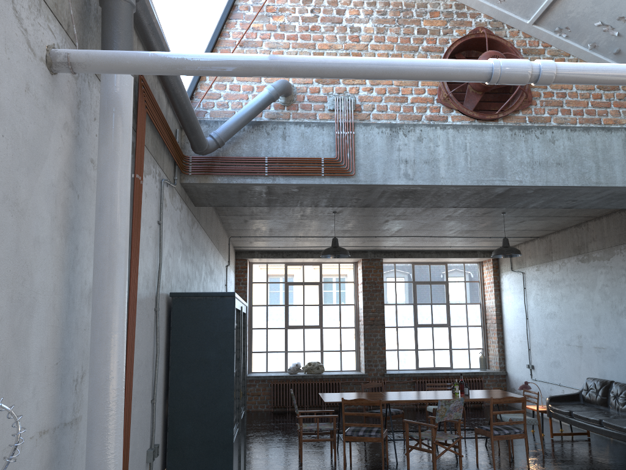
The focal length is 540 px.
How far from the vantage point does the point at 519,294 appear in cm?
1296

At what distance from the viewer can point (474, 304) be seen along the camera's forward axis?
14726 millimetres

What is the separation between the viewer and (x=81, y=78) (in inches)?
103

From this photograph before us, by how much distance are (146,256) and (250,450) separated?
595 centimetres

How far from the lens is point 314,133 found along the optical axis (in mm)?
5626

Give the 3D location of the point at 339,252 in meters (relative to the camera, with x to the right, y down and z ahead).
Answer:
(0.43, 0.28, 8.84)

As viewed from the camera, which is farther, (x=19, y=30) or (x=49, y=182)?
(x=49, y=182)

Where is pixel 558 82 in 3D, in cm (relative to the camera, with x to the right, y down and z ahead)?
(110, -68, 244)

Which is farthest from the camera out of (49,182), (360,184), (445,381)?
(445,381)

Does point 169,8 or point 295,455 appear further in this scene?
point 295,455

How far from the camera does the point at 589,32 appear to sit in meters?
5.72

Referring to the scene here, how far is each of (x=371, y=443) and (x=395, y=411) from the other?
68 centimetres

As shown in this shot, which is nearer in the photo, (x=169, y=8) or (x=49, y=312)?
(x=49, y=312)

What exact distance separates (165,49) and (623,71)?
257cm

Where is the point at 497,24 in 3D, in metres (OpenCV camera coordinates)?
(2.08, -2.37, 6.11)

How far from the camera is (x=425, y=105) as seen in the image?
5.88 m

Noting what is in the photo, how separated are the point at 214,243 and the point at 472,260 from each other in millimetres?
8249

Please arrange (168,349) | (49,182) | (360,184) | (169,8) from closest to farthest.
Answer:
(49,182) → (169,8) → (168,349) → (360,184)

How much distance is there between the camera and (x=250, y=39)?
19.2 ft

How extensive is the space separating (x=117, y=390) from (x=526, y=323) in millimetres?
11823

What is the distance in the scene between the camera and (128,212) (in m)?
2.45

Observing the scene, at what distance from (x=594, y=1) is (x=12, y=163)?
5.51m

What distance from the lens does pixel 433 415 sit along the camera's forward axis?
9.50 meters
